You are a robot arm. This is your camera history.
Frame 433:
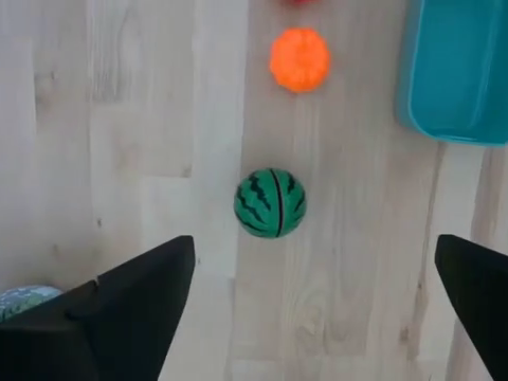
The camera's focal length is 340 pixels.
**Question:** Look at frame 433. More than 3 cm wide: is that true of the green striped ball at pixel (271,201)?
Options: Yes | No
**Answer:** Yes

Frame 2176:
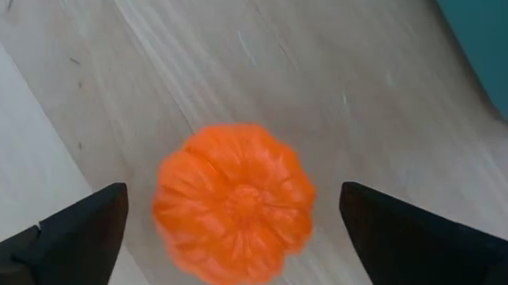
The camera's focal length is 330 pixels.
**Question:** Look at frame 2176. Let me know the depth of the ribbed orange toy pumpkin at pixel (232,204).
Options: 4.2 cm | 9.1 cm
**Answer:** 9.1 cm

